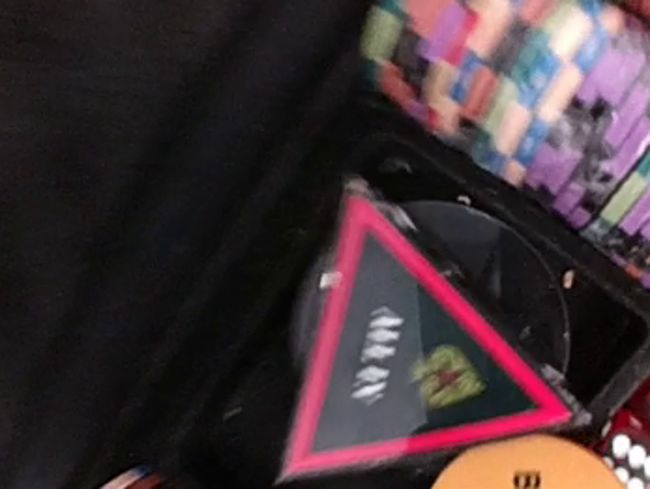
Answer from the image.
The camera sees the surface at (351, 141) at a depth of 12.7 cm.
The surface at (482, 452) appears at a camera distance of 12.3 cm.
From the lens, the surface at (81, 237) is about 12.9 cm away.
Looking through the camera, the surface at (328, 478) is about 13.5 cm away.
From where the picture was taken, the surface at (42, 414) is about 13.9 cm away.
